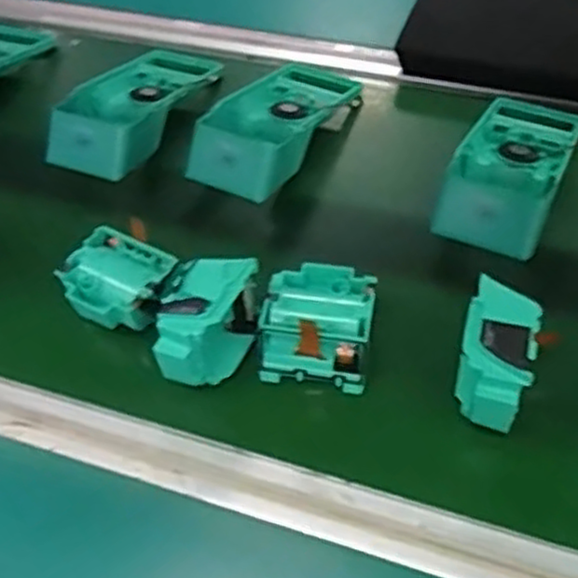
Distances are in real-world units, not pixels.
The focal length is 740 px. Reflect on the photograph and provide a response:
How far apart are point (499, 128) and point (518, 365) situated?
281mm

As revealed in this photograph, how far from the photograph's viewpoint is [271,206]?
0.624 metres

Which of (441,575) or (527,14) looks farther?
(527,14)

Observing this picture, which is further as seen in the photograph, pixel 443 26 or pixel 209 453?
pixel 443 26

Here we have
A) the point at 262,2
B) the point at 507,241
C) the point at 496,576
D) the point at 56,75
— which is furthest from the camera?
the point at 262,2

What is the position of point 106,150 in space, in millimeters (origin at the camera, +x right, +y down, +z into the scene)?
(-154, -117, 626)

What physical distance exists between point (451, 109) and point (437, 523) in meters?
0.395

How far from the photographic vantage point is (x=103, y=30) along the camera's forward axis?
80.5 centimetres

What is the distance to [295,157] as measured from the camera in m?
0.611

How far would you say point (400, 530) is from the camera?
443mm

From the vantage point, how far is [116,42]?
796 millimetres

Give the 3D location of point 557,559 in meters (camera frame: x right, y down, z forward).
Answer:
(0.154, 0.156, 0.424)

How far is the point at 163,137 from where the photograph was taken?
67.0 cm

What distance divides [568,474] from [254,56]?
513mm

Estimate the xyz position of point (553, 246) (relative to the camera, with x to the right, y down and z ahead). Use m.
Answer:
(0.206, -0.033, 0.573)

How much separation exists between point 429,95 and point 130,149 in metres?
0.284

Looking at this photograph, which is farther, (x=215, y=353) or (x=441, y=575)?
(x=215, y=353)

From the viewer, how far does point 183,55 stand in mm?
758

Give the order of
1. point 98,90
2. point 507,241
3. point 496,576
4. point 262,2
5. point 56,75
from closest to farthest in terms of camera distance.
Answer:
point 496,576 → point 507,241 → point 98,90 → point 56,75 → point 262,2

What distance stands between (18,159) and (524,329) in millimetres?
465

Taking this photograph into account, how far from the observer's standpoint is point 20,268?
2.101ft

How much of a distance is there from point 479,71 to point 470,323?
328 mm

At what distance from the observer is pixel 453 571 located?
425 millimetres
